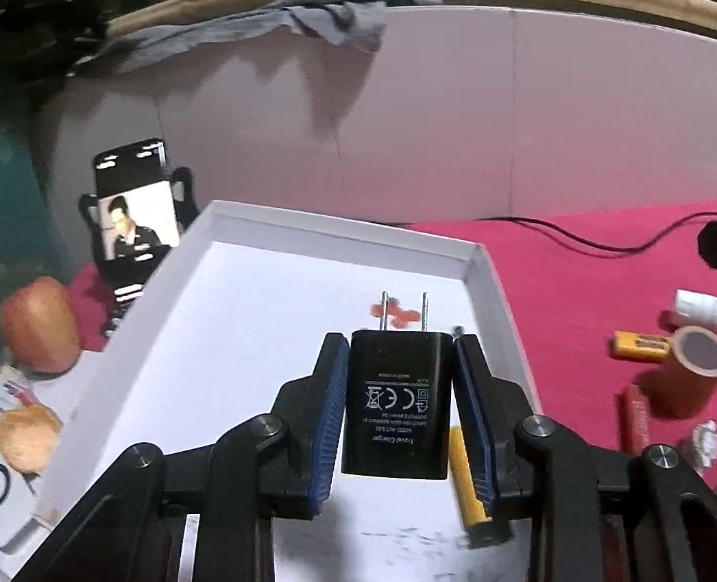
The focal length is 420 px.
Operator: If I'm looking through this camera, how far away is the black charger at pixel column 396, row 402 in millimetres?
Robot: Estimated at 112 mm.
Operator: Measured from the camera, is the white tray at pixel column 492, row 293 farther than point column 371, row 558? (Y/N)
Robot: Y
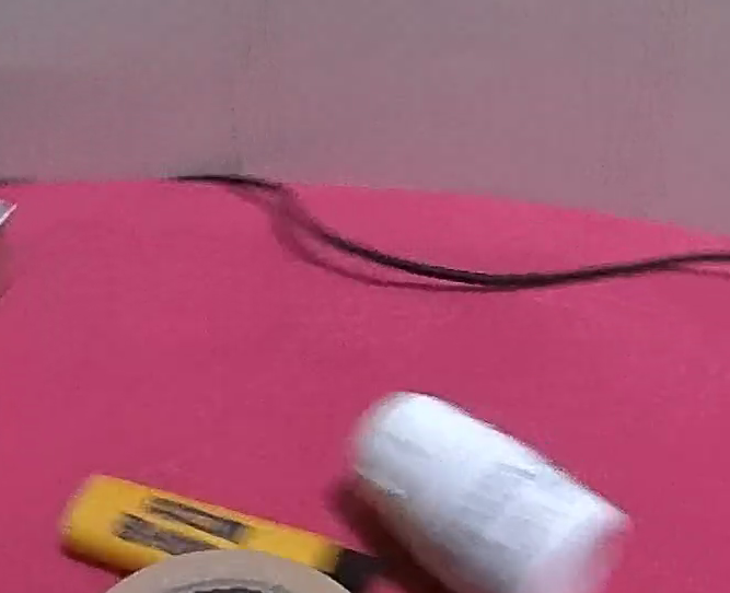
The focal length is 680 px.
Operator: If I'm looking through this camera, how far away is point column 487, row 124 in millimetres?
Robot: Estimated at 344 mm.
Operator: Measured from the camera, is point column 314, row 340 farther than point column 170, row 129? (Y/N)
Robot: N
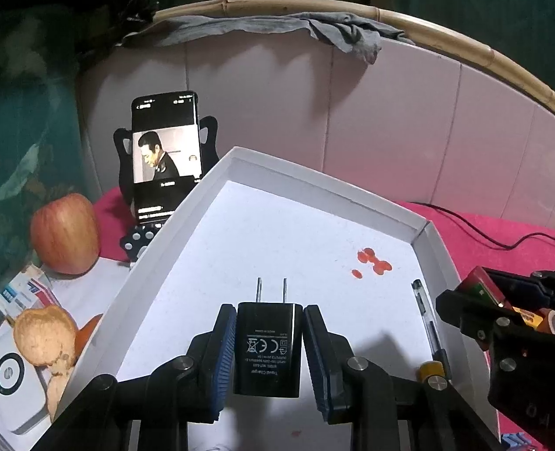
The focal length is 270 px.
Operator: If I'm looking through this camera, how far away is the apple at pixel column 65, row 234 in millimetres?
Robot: Estimated at 199 mm.
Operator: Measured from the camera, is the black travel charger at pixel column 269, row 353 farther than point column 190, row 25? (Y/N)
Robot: N
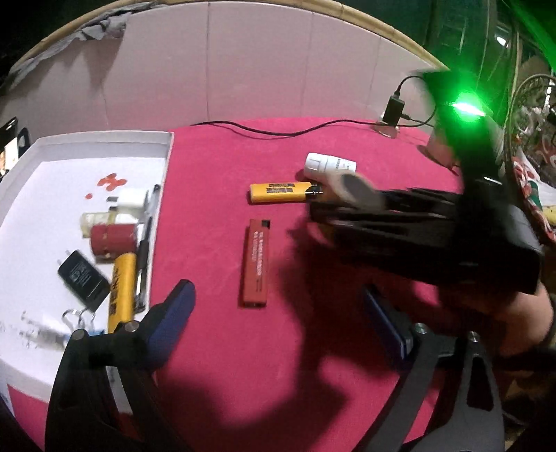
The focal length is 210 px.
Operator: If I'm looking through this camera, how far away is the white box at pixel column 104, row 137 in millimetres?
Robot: Estimated at 212 mm.
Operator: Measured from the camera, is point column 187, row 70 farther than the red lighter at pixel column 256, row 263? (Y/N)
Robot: Y
